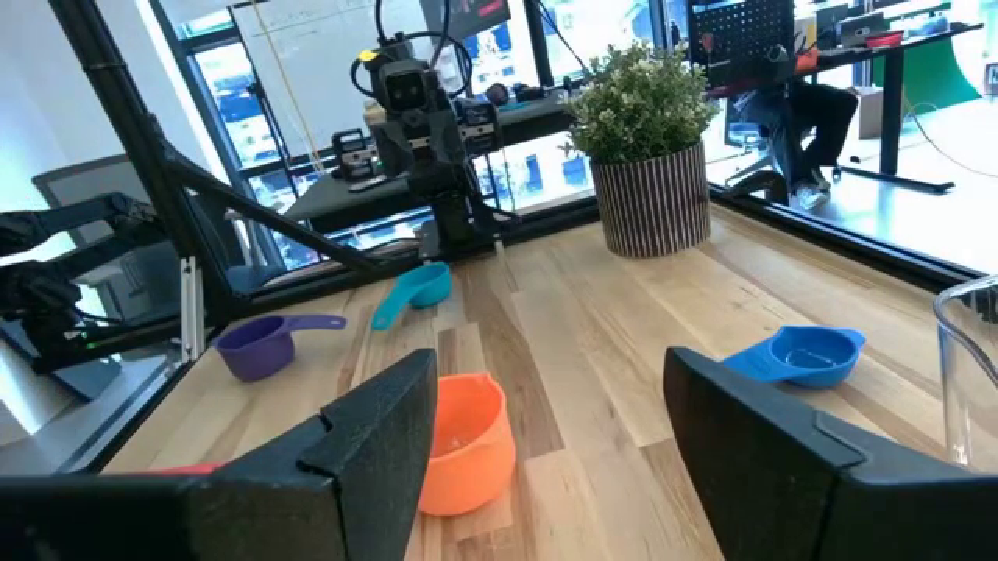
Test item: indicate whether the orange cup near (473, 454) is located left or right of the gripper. Left, as far as I can tell.
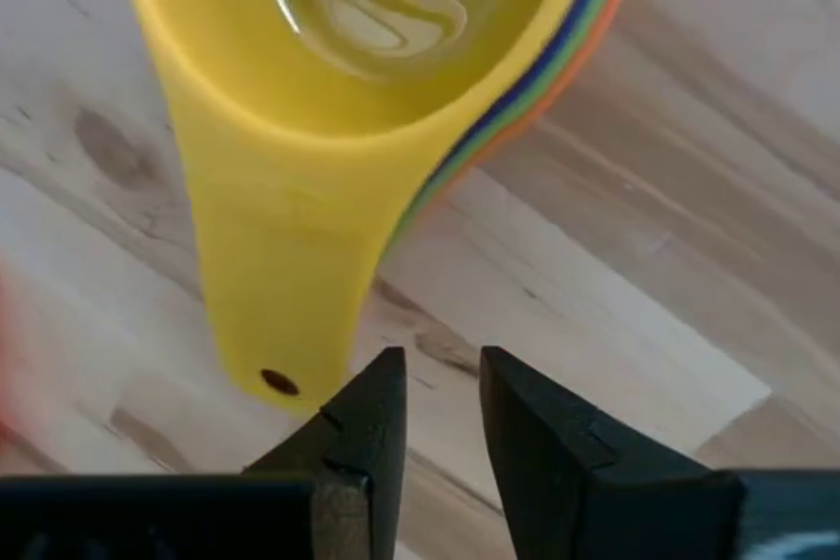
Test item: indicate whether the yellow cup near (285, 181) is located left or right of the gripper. Left, as far as I can tell.
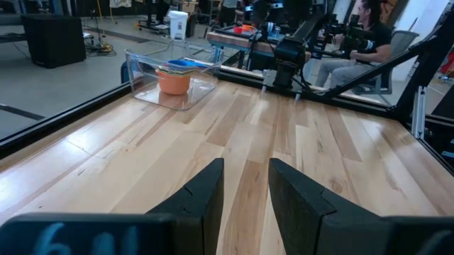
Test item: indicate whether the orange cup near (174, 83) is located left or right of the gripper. Left, as far as I can tell.
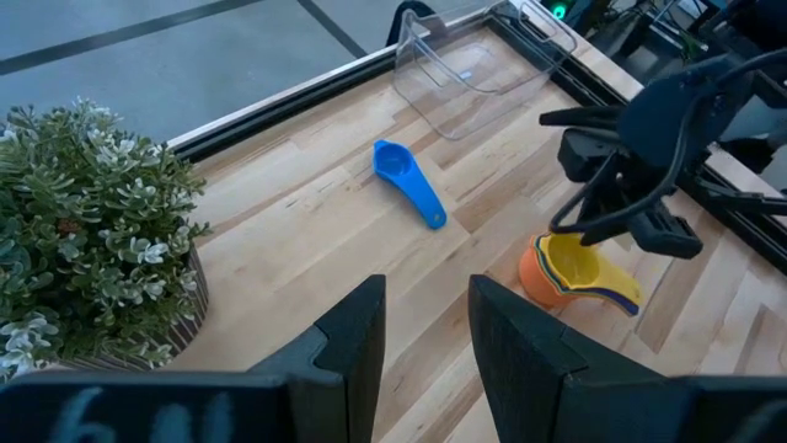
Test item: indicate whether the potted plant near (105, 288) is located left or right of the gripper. Left, as far as I can tell.
